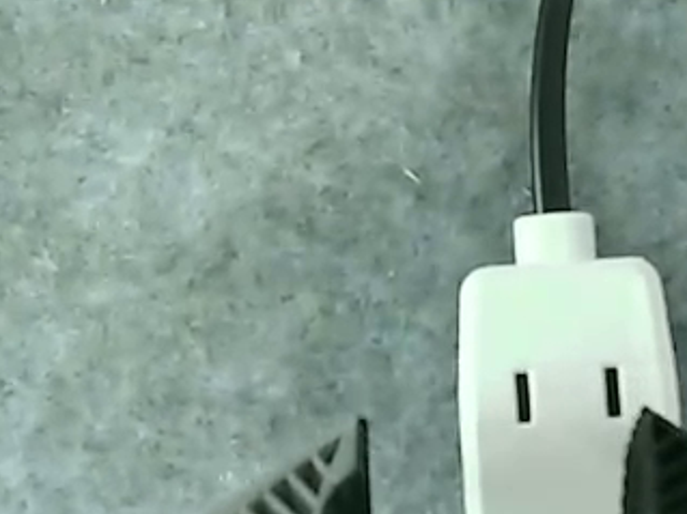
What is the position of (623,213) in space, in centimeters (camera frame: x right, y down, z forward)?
(3.9, -0.6, 13.2)

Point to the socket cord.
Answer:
(561, 26)

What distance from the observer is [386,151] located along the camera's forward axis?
0.457 feet

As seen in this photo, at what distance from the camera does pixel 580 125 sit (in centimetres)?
13.4

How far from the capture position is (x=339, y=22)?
0.464 feet

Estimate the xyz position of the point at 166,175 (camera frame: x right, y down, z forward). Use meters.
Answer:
(-0.025, -0.012, 0.147)

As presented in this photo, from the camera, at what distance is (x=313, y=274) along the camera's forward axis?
14.3 cm

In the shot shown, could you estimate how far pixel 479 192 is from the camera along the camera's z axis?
0.136m

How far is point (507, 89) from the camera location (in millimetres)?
136

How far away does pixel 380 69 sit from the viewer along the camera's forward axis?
0.140 metres

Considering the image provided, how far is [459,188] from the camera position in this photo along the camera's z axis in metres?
0.137
